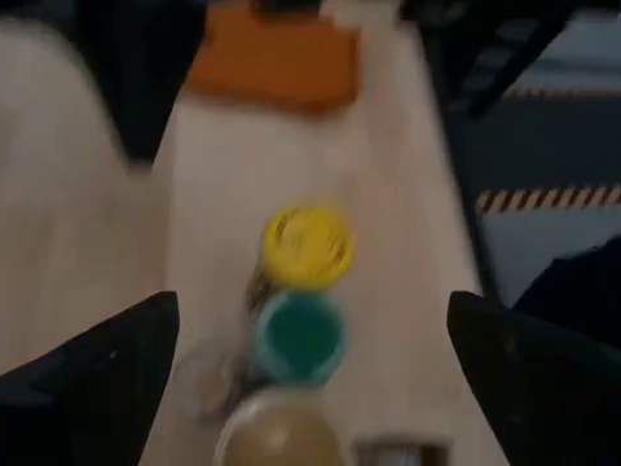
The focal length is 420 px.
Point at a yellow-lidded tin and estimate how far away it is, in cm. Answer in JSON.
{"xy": [308, 244], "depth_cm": 20.1}
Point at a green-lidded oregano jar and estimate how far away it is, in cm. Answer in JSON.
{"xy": [300, 335], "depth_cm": 18.4}
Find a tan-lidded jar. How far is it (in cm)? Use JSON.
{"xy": [278, 442], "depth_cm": 16.2}
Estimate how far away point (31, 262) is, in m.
0.285
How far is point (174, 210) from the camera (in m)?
0.316
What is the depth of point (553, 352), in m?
0.072
